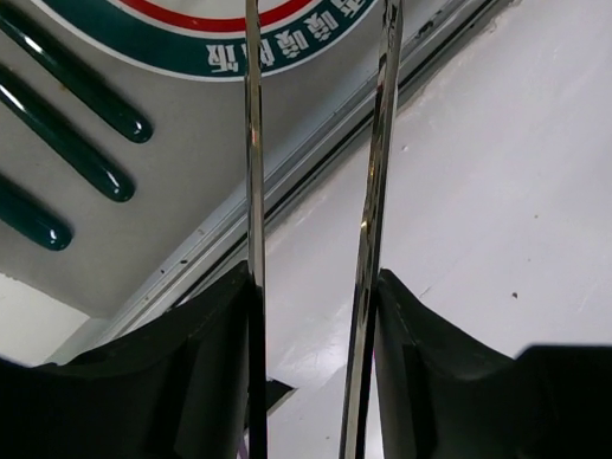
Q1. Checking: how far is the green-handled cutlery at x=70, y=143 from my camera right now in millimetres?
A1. 230

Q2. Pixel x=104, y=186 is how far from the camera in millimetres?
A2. 243

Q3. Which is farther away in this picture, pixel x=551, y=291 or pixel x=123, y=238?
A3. pixel x=551, y=291

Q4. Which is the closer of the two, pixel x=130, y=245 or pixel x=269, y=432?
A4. pixel x=130, y=245

